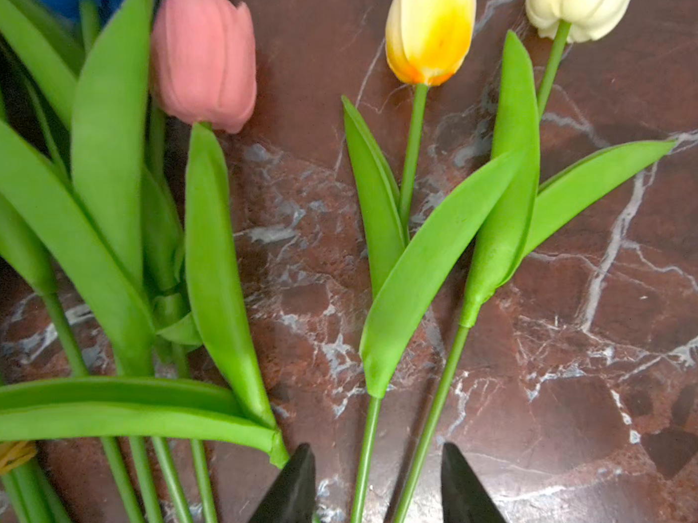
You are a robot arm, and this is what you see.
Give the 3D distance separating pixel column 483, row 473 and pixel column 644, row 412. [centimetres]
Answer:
Around 8.3 cm.
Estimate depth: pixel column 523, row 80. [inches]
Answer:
I'd estimate 4.9 in.
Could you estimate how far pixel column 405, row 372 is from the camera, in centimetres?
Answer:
Pixel column 405, row 372 sits about 14.8 cm away.
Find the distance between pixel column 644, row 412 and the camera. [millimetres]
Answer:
Close to 146 mm.
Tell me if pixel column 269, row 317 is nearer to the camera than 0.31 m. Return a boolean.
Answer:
true
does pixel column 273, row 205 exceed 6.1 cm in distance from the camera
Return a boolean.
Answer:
true
